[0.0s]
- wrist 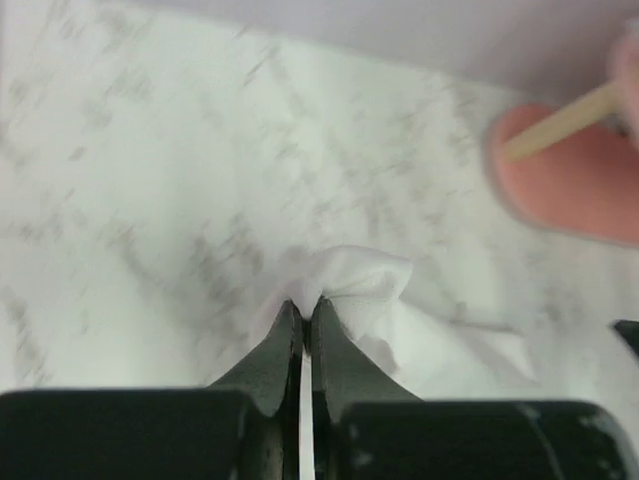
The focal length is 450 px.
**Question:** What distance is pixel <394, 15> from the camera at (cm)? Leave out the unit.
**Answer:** 50.4

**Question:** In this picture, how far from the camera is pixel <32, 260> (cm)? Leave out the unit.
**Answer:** 35.6

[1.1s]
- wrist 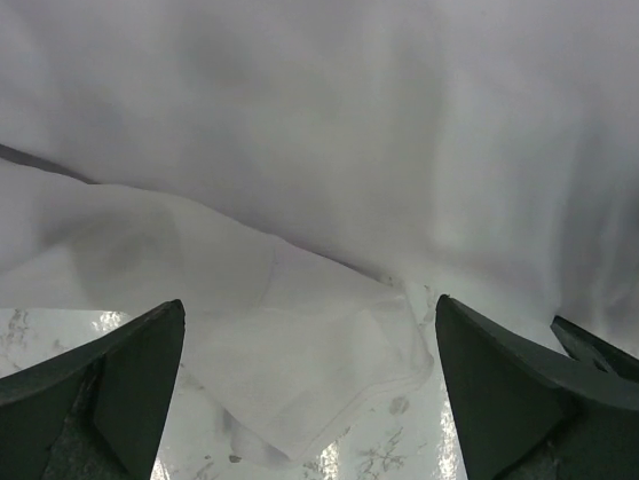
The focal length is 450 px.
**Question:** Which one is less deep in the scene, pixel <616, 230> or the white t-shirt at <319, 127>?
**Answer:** white t-shirt at <319, 127>

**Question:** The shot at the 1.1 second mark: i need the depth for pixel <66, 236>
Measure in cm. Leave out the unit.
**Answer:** 17.5

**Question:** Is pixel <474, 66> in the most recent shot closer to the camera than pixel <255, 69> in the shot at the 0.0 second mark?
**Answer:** Yes.

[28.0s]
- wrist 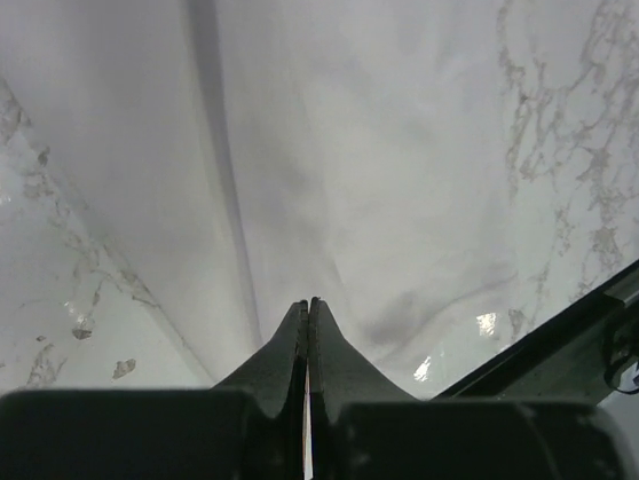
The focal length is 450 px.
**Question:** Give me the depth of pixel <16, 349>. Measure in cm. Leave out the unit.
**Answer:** 16.6

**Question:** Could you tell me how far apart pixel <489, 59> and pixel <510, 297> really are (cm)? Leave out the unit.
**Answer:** 16.2

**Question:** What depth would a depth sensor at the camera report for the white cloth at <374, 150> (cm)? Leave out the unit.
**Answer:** 21.5

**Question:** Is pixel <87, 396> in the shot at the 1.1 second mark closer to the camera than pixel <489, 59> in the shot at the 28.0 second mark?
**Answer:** Yes.

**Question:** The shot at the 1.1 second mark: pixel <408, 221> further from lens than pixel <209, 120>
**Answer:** Yes.

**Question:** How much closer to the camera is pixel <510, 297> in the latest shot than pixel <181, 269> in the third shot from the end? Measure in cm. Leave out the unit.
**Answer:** 9.1

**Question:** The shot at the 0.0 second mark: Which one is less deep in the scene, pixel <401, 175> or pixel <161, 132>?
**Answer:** pixel <161, 132>

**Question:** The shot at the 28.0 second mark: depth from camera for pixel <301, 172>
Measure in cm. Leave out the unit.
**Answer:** 20.0

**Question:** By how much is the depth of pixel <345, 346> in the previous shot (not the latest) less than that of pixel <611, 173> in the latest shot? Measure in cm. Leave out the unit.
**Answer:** 9.4

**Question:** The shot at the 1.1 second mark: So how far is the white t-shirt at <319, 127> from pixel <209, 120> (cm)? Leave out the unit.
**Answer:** 4.6

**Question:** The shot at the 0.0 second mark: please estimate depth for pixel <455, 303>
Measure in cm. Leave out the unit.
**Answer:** 52.2

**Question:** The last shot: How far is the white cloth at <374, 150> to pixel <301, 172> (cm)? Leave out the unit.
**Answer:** 4.0

